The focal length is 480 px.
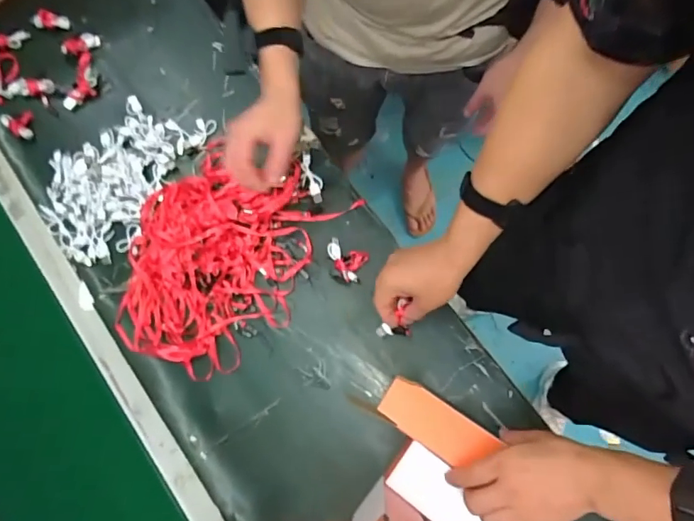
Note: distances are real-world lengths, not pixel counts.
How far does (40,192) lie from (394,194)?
3.539 feet

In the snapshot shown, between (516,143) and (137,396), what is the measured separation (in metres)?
0.574

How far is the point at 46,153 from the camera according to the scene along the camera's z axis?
29.56 inches

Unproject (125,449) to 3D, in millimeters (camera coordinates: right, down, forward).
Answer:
(-335, 286, 721)

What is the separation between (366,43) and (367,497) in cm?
61.5

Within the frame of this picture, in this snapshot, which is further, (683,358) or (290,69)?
(290,69)

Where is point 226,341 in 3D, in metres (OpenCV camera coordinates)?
(-0.167, 0.113, 0.661)

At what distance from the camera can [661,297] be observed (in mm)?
337

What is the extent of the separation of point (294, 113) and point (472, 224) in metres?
0.259

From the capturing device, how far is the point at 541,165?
1.395ft

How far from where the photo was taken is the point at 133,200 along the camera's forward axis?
0.714 metres

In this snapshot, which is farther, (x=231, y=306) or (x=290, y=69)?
(x=231, y=306)

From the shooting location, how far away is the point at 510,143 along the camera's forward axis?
409 millimetres

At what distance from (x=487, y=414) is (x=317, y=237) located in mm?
332

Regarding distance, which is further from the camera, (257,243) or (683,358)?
(257,243)

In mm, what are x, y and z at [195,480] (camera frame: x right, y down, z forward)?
(-196, 285, 617)

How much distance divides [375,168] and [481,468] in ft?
3.762

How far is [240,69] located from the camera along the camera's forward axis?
58.4 cm

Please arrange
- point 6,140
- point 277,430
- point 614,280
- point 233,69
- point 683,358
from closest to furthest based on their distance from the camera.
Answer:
point 683,358, point 614,280, point 233,69, point 277,430, point 6,140

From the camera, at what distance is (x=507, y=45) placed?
0.683 m

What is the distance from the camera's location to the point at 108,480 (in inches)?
27.30

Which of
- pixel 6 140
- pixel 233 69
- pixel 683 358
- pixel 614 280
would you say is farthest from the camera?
pixel 6 140

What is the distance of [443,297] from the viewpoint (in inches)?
21.87
